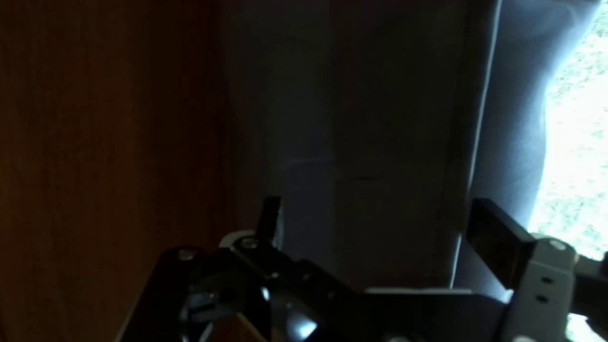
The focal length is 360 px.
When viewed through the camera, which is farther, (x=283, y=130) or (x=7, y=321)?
(x=7, y=321)

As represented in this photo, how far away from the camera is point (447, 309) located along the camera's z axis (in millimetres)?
89

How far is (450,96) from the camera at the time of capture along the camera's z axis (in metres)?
0.147

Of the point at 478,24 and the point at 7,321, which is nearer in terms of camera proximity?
the point at 478,24

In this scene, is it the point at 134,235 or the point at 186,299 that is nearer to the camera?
the point at 186,299

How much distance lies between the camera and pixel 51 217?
1.518 ft

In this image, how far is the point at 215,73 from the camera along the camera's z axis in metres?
0.438

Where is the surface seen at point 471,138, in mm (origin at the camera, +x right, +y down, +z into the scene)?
(71, -14, 151)

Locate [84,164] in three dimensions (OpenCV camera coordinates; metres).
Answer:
(-0.272, -0.008, 0.444)

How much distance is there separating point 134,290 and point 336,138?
0.496m

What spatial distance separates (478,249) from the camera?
0.152m

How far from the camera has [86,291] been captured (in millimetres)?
518

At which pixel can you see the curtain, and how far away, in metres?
(383, 133), 0.162 metres

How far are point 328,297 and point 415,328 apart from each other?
2.1 cm

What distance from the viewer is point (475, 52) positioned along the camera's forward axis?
0.456ft

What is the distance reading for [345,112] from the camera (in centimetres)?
16.5

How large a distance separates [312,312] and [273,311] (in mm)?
19

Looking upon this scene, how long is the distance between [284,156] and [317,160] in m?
0.017
